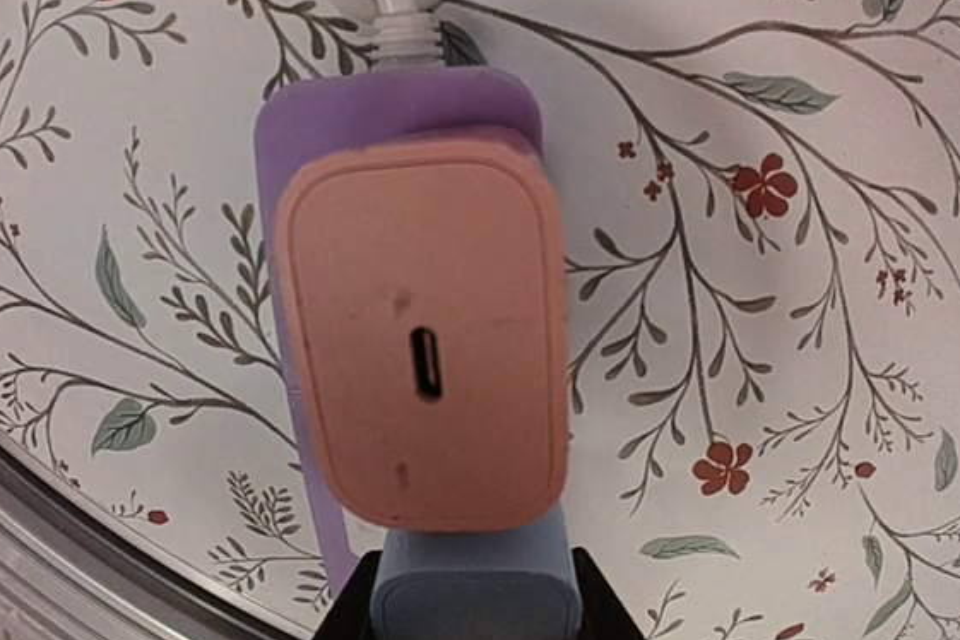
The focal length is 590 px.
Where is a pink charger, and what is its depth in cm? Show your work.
Position in the image: (423, 365)
Edge pixels: (294, 340), (563, 325)
Apparent size = √((563 - 294)² + (340 - 325)²) = 269 px
True size ≈ 3.0 cm
Depth = focal length · true size / apparent size = 590 · 3.0 / 269 = 6.6 cm
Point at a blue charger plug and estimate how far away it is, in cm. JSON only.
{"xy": [474, 613], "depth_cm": 6.7}
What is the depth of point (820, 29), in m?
0.11
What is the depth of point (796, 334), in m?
0.13
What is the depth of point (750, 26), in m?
0.11
